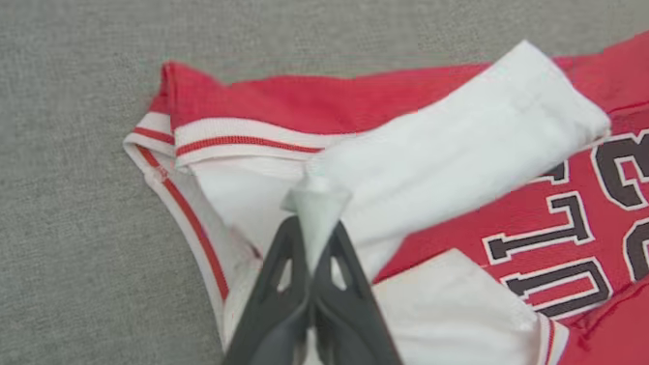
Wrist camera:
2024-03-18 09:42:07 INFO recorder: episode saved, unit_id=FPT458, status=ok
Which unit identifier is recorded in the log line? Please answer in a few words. Unit identifier FPT458
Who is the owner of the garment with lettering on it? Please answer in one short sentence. The photo does not show who owns the garment.
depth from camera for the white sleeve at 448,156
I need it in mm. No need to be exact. around 152 mm
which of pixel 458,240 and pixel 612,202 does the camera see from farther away pixel 612,202
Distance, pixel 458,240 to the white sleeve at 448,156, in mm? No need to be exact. around 79 mm
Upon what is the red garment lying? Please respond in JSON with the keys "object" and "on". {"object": "red garment", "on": "grey surface"}
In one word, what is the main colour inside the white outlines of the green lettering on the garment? Black
